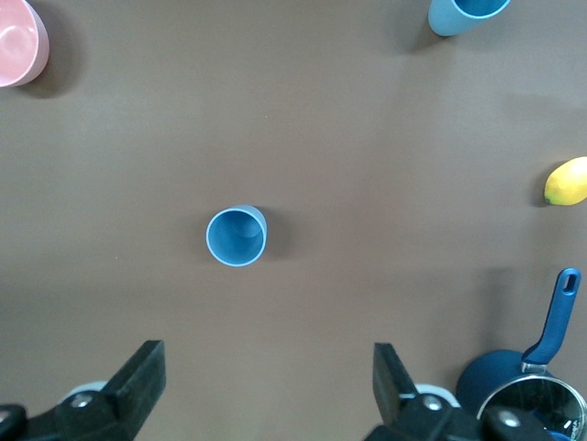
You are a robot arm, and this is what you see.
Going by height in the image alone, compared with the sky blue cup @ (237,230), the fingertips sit lower.
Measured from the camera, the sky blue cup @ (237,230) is 22.3in away.
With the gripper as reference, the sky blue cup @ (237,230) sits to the left.
